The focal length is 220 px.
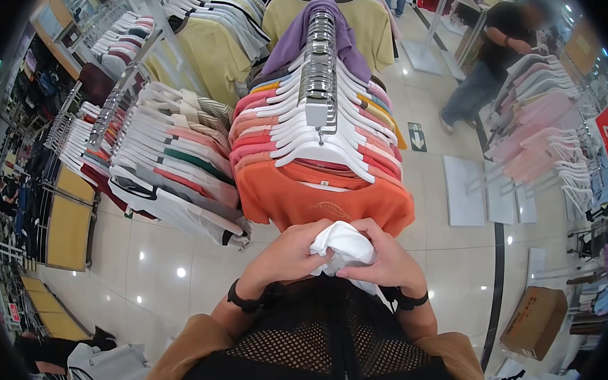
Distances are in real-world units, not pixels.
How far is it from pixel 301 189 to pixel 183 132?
33.7cm

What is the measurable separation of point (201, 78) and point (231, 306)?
28.08 inches

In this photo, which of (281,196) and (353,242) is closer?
(353,242)

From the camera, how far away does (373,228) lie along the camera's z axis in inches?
11.81

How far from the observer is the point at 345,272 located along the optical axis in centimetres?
30.5

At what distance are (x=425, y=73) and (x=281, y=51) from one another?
2087 mm

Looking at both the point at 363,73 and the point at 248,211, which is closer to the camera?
the point at 363,73

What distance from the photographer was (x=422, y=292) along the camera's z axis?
0.308 metres

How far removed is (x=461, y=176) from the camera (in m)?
1.433

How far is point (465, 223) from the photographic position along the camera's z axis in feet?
4.406

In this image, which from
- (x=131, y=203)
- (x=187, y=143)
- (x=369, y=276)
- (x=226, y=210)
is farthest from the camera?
(x=131, y=203)

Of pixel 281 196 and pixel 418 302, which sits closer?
pixel 418 302

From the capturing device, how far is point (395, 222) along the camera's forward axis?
1.613 feet

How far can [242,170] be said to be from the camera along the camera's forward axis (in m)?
0.461

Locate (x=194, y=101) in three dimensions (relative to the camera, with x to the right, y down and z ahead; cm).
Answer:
(-29.8, -24.2, 50.4)

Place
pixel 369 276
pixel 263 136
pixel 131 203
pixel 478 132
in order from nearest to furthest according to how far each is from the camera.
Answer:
1. pixel 369 276
2. pixel 263 136
3. pixel 131 203
4. pixel 478 132

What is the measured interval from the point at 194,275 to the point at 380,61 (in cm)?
161.4

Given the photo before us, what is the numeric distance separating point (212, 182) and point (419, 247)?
1.449 metres

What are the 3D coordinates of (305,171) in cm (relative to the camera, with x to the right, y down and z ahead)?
(0.3, -3.7, 43.8)

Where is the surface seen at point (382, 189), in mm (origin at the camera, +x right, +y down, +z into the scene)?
(148, -1, 392)

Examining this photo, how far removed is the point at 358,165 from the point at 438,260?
1422 mm

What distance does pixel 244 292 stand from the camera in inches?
12.55

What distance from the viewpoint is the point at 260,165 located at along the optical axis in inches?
16.94
